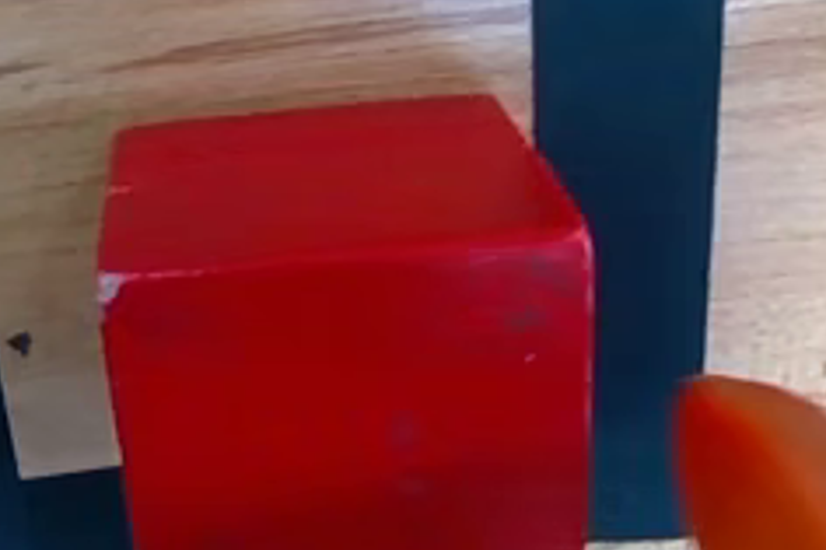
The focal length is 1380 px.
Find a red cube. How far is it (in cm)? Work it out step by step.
Position in the image: (341, 292)
Edges: (112, 398), (589, 355)
Apparent span = sqrt((589 - 112)**2 + (398 - 355)**2) = 479 px
Real span ~ 3.9 cm
Distance from the camera = focal length * real span / apparent span = 1380 * 3.9 / 479 = 11.2 cm
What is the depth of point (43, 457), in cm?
16.3
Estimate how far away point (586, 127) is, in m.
0.147
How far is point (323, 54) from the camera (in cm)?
14.2
